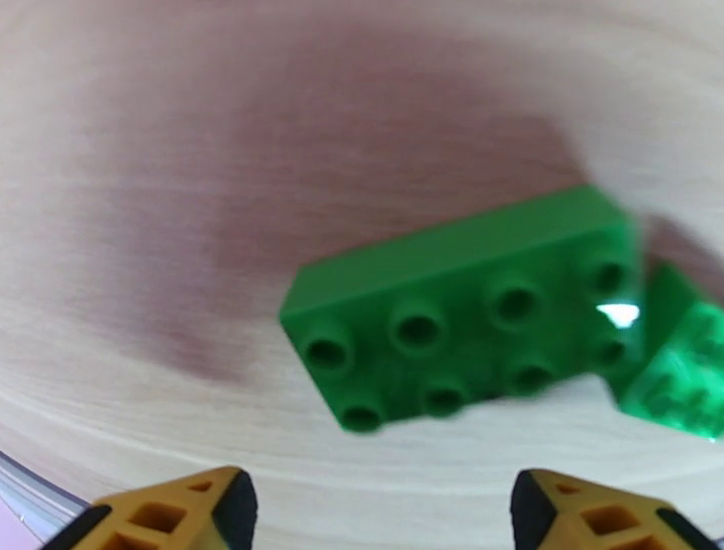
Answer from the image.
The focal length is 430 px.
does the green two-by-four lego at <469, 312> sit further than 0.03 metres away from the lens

Yes.

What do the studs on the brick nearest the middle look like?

They are round and raised, with a hollow in the center of each.

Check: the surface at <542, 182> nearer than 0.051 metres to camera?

No.

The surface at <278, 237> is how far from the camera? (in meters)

Approx. 0.087 metres.

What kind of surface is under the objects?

A pale, light wood-look surface

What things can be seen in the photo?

Two green toy bricks and two orange-and-black gripper fingers

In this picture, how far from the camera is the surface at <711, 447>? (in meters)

Approx. 0.107 metres.

